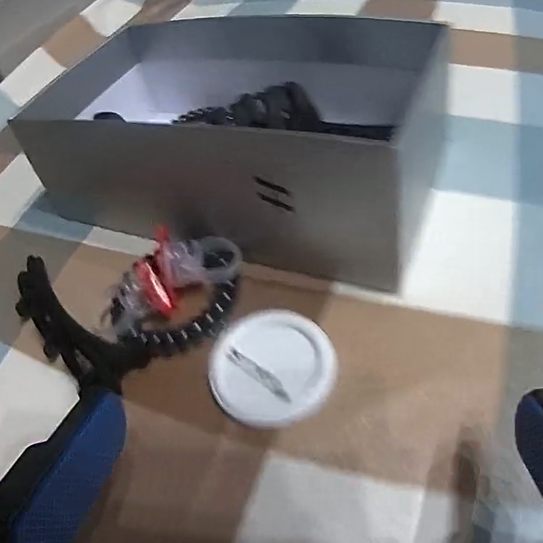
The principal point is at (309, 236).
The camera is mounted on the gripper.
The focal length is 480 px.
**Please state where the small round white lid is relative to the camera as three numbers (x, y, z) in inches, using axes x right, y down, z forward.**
[-0.6, 1.4, 6.1]

